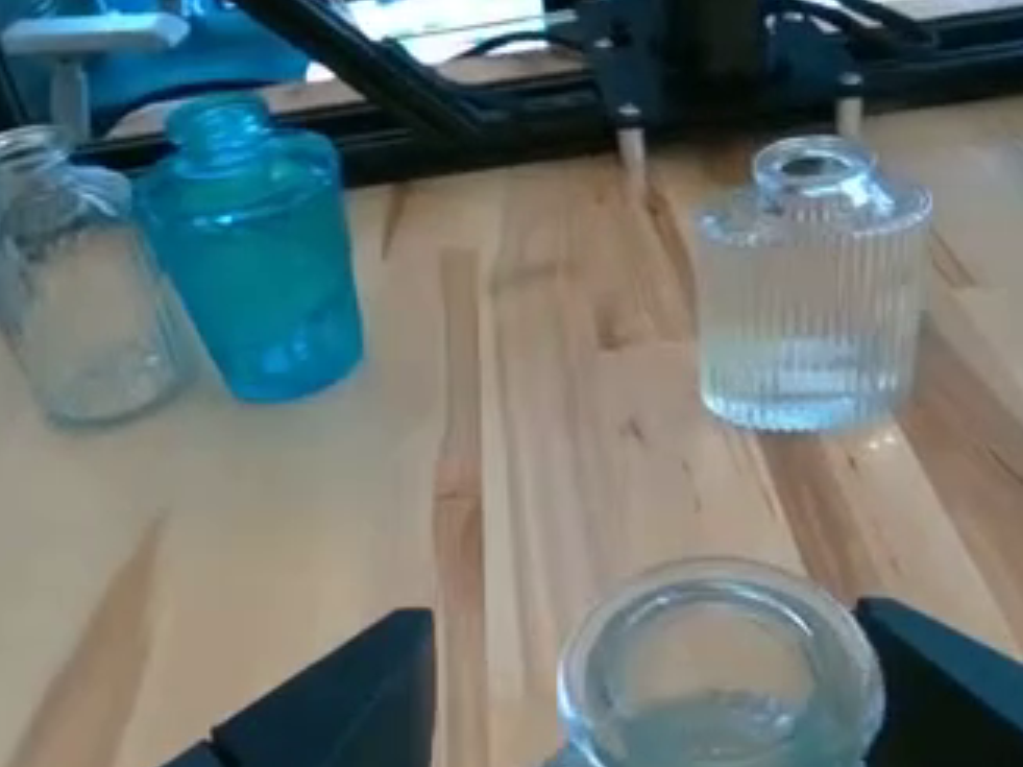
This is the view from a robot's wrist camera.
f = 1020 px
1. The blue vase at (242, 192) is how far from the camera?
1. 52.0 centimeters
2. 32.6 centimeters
2.
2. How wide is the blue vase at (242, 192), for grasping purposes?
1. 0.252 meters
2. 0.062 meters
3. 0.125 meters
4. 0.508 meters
2.
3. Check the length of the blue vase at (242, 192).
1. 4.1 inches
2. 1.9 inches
1.
